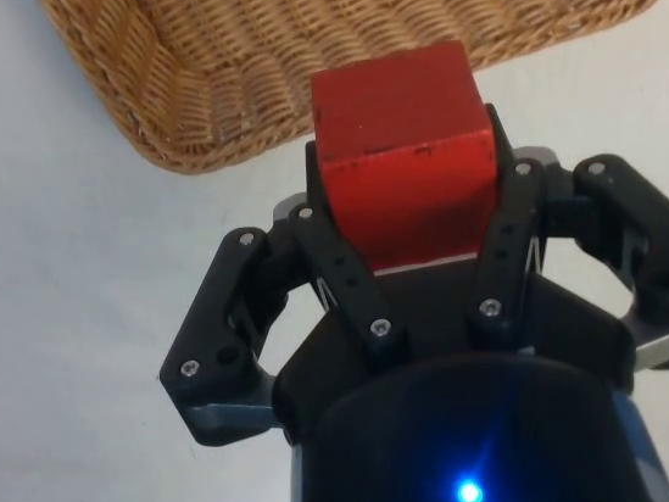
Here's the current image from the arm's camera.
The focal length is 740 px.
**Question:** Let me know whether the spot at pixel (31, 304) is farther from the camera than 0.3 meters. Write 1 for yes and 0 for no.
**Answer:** 1

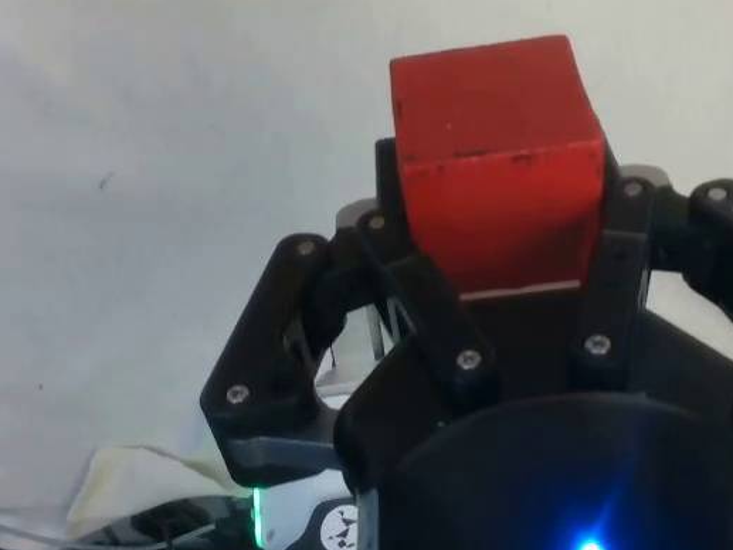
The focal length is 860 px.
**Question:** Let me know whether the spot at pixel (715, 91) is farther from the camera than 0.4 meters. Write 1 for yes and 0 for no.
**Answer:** 1

